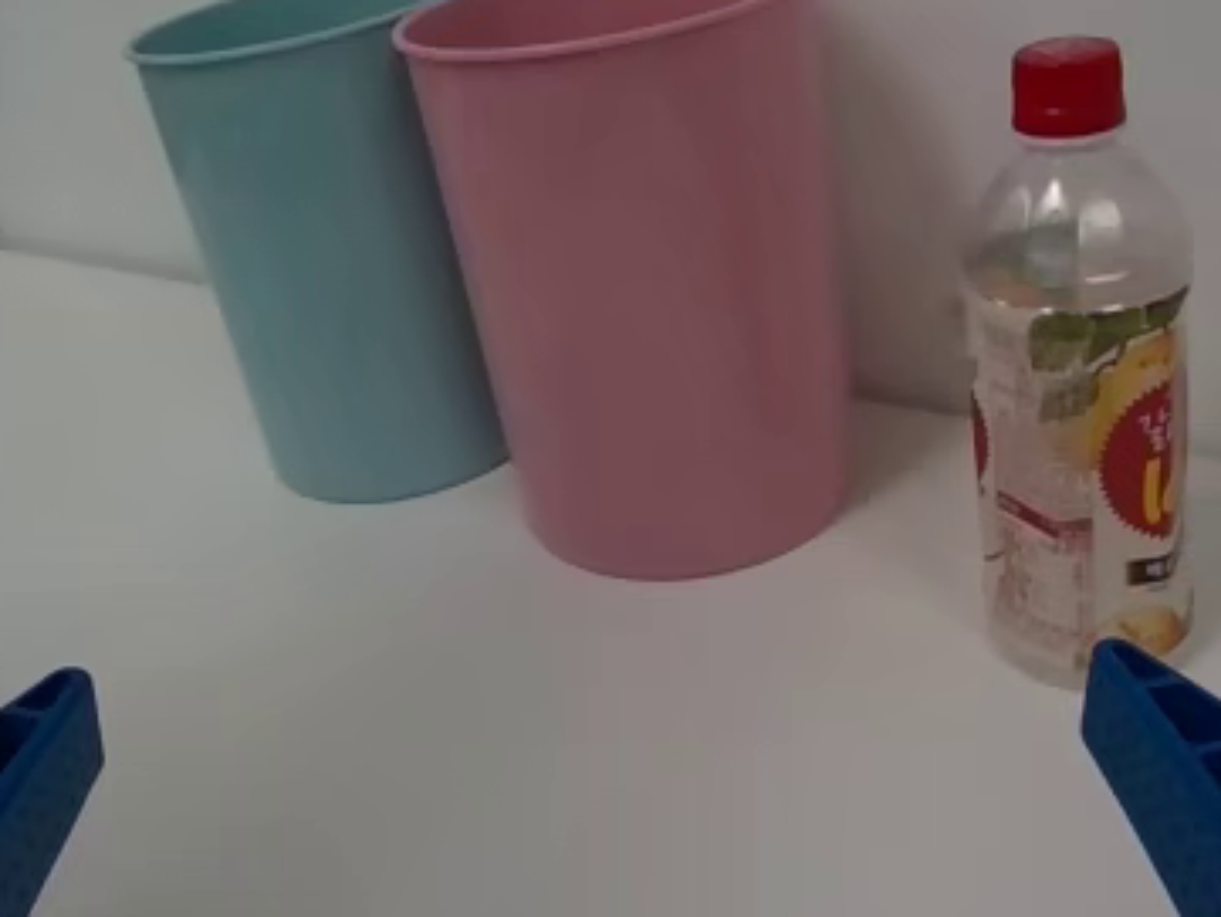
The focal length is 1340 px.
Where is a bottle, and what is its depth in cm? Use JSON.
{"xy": [1080, 394], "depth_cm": 39.3}
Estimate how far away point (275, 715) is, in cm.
49.8
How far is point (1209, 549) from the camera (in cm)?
49.3
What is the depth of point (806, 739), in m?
0.44
